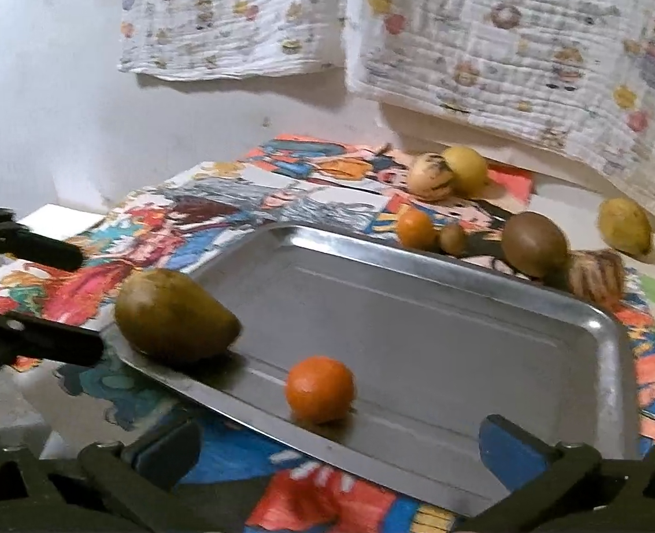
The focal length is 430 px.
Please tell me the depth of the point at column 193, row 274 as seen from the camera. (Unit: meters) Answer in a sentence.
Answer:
The point at column 193, row 274 is at a depth of 0.305 meters.
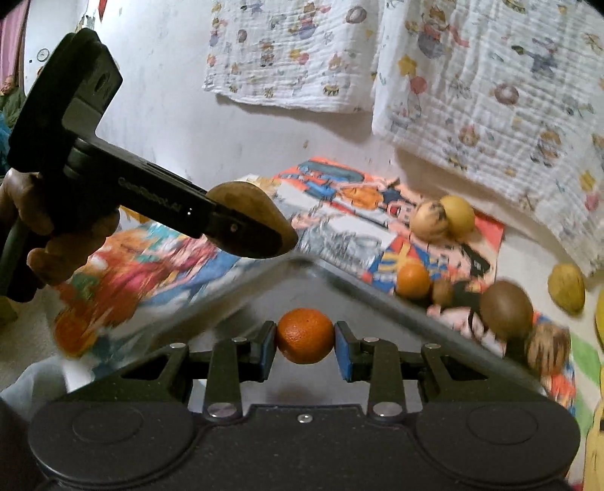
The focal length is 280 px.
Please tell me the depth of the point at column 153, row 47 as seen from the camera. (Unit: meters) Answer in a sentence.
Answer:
The point at column 153, row 47 is at a depth of 0.742 meters.
